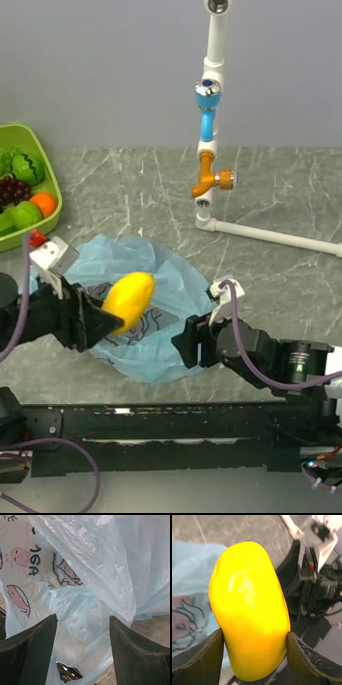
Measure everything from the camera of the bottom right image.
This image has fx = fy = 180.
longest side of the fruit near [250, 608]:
0.11 metres
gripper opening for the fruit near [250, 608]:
0.06 metres
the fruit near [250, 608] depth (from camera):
0.13 metres
